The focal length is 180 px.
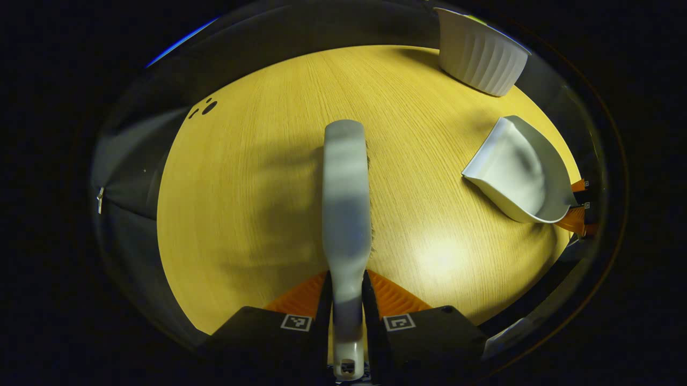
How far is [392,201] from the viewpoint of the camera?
162 mm

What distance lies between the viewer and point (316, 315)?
0.073m

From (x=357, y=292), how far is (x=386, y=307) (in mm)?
28

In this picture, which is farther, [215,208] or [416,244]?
[215,208]

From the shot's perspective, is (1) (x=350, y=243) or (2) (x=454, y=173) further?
(2) (x=454, y=173)

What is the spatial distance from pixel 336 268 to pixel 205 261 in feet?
0.664

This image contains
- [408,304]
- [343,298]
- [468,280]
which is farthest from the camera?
[468,280]

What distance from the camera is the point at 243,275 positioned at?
15.7 cm

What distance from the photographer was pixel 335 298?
102 mm

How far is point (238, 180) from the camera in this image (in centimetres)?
19.0

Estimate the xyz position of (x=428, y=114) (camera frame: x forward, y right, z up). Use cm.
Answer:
(18.6, 11.5, 12.4)

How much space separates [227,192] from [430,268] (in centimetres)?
25.8

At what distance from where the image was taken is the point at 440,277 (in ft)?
0.443

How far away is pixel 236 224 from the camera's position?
0.175m

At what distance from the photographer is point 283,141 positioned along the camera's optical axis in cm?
19.6

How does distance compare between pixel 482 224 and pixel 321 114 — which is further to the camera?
pixel 321 114

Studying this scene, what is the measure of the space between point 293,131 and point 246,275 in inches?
8.26

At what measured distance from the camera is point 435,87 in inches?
7.93

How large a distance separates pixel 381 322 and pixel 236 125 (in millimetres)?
323

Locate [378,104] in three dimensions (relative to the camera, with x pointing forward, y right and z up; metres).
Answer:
(0.197, 0.047, 0.140)

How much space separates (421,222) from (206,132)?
1.287 feet

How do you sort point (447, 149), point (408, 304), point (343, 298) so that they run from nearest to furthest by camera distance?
point (408, 304) → point (343, 298) → point (447, 149)

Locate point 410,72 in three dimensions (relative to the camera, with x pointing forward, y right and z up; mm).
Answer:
(218, 125, 259)
